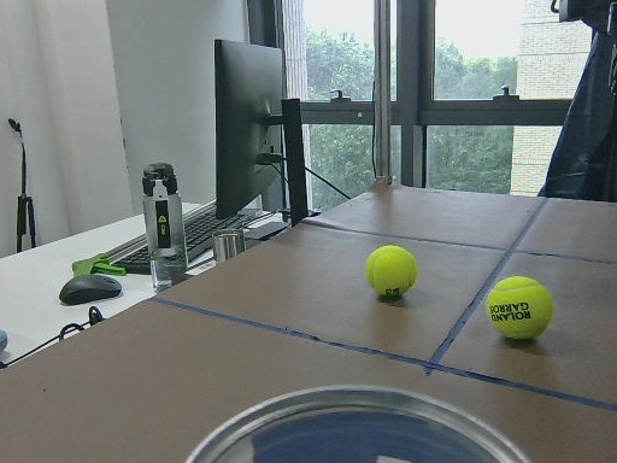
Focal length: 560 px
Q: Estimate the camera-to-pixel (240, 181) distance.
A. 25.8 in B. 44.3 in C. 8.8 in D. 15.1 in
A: B
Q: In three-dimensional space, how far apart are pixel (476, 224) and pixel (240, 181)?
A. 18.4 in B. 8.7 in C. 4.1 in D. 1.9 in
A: A
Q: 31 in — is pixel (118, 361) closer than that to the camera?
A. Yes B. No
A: A
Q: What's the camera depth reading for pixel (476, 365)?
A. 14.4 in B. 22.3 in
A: B
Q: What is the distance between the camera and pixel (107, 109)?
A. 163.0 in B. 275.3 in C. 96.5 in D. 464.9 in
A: C
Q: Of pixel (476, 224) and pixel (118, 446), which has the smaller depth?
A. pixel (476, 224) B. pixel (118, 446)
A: B
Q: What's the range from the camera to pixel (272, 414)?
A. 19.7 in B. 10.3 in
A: A
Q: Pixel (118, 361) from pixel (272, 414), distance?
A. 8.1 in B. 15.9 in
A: A
